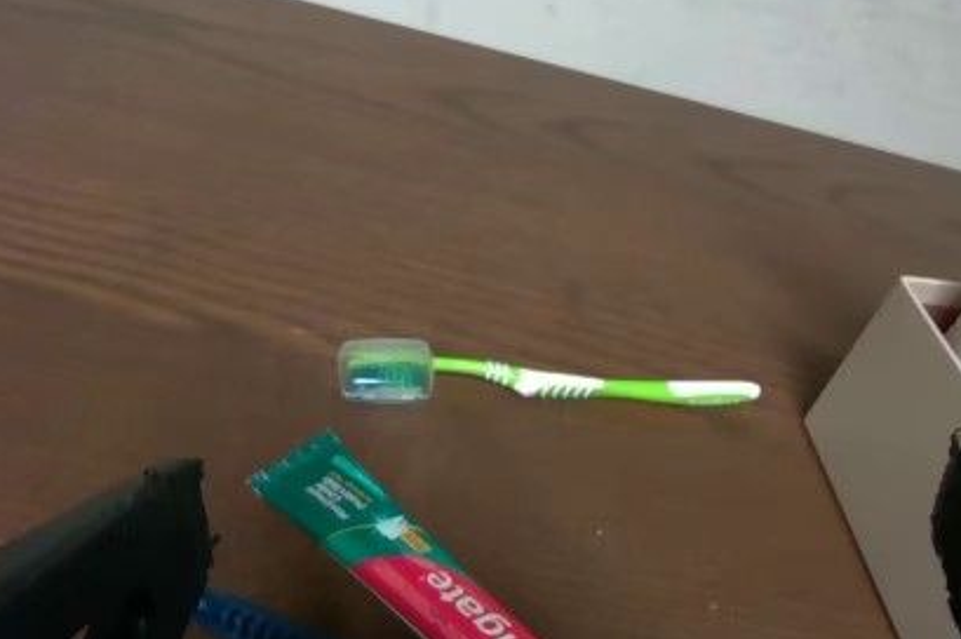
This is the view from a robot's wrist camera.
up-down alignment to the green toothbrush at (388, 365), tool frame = 4.5 inches down.
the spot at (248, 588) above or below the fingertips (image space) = Below.
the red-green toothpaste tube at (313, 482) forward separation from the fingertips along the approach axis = 4.8 inches.
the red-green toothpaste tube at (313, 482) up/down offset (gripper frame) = 4.7 inches down.
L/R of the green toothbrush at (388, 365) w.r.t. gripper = Left.
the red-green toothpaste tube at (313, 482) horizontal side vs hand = Left.
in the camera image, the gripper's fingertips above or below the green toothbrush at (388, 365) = Below.
